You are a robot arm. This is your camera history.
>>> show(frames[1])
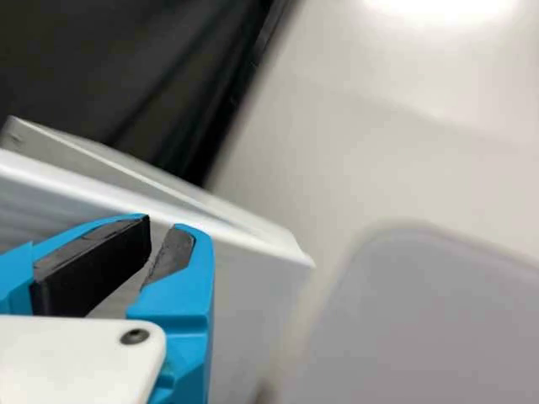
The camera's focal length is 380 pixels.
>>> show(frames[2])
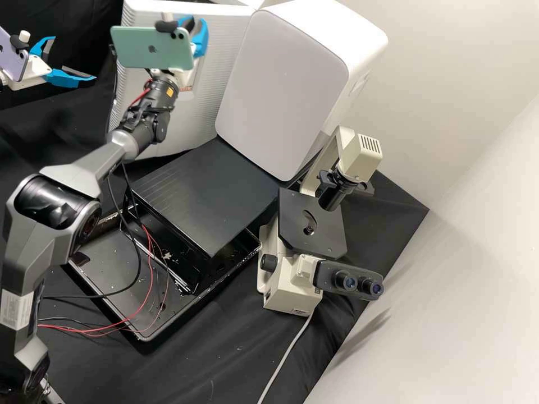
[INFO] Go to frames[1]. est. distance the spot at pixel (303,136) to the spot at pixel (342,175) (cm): 14.4
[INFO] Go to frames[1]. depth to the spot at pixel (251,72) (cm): 100.3
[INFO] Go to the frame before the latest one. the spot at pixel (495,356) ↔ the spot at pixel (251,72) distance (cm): 91.0
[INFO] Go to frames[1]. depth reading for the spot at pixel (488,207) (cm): 74.6
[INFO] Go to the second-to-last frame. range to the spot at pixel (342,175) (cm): 86.8
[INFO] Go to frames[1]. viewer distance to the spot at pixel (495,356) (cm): 21.9
